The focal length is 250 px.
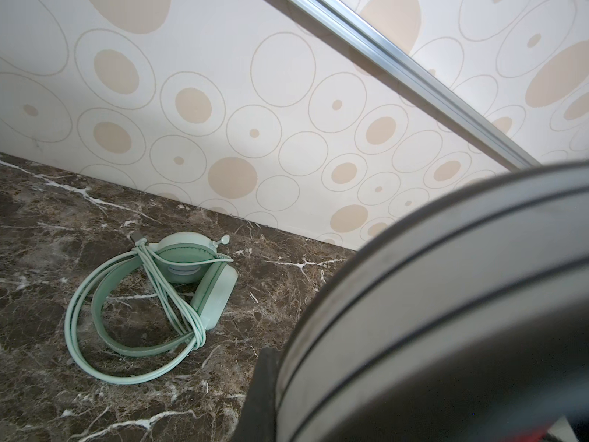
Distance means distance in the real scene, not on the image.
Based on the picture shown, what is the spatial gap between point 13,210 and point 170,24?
14.05 inches

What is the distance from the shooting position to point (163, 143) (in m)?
0.446

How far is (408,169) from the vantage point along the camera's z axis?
1.931 feet

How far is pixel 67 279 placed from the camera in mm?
346

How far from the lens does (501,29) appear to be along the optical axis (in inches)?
15.62

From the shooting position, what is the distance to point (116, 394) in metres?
0.306

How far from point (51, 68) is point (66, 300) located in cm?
31.2

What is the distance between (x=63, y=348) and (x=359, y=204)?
614 mm

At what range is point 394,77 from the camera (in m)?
0.391

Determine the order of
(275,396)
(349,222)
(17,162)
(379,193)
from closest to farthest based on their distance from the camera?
1. (275,396)
2. (17,162)
3. (379,193)
4. (349,222)

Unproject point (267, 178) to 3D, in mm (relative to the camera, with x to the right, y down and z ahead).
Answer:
(-62, -87, 545)

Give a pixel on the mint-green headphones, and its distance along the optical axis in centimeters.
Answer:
(160, 302), 39.0 centimeters

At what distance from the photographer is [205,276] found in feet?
1.213

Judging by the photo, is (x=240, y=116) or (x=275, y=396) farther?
(x=240, y=116)

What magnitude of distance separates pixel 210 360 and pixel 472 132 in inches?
23.78

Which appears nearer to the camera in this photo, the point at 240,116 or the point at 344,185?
the point at 240,116

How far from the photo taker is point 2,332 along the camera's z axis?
281 millimetres

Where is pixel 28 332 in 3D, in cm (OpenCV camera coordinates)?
(-33.7, 13.2, 29.4)
